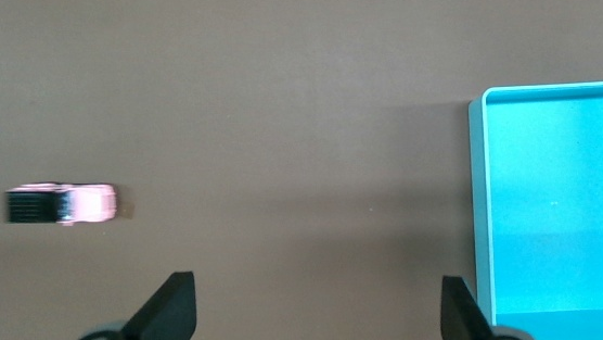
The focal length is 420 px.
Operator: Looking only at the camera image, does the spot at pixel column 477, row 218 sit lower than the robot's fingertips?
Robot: No.
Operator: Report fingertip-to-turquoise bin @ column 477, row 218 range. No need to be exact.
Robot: 430 millimetres.
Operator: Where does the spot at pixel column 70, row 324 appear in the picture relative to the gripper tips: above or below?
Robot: Below.
